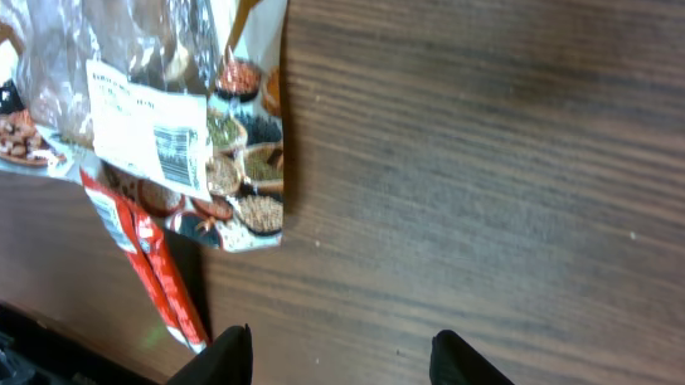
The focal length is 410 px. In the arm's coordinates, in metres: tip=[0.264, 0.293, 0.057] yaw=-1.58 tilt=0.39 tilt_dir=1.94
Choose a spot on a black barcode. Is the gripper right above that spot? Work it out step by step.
Black barcode: pixel (170, 137)
Going straight down, the gripper lands at: (411, 207)
Error right in the picture ~ -0.075 m
Error up in the picture ~ 0.025 m
Picture right, in the arm's axes = (cos(yaw), sin(yaw)) = (cos(-1.58), sin(-1.58)) = (-0.009, -1.000)
Picture up, in the arm's axes = (-sin(yaw), cos(yaw)) = (1.000, -0.009)
Move = error right * picture right + error up * picture up = -0.075 * (-0.009, -1.000) + 0.025 * (1.000, -0.009) = (0.026, 0.075) m
Target = tip + move = (0.264, 0.293) + (0.026, 0.075) = (0.290, 0.368) m
Distance to move = sqrt(0.026**2 + 0.075**2) = 0.079 m
Lined up (within 0.02 m)? 0.079 >= 0.02, so no
